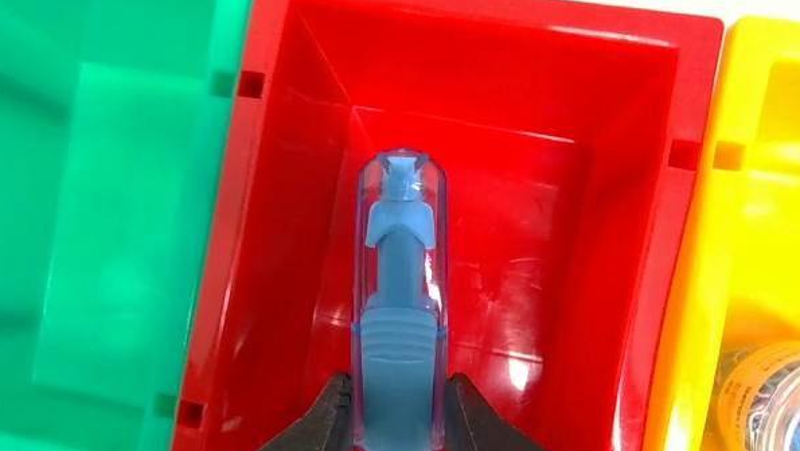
Check the distance from my fingertips to the grey round roll at pixel (779,407). Answer in inches. Reply in plain English. Answer: approx 4.4 inches
